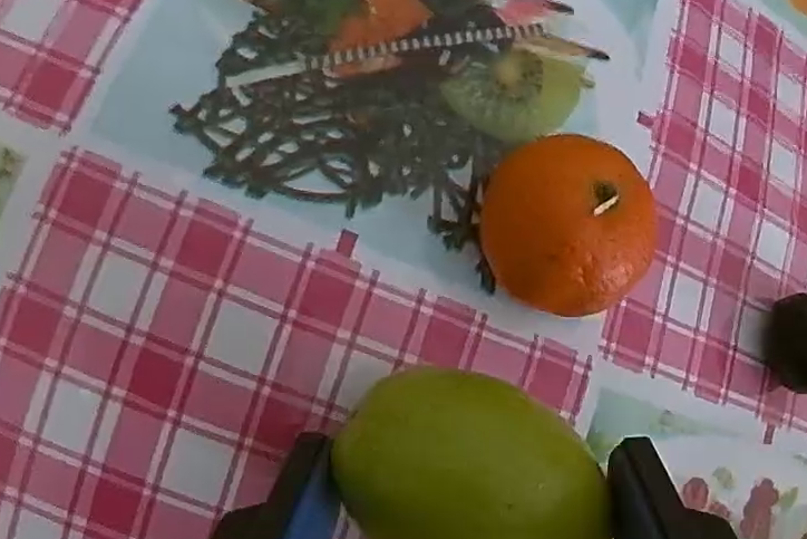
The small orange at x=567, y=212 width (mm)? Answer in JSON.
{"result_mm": 35}
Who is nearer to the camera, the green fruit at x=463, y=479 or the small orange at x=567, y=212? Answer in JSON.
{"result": "green fruit"}
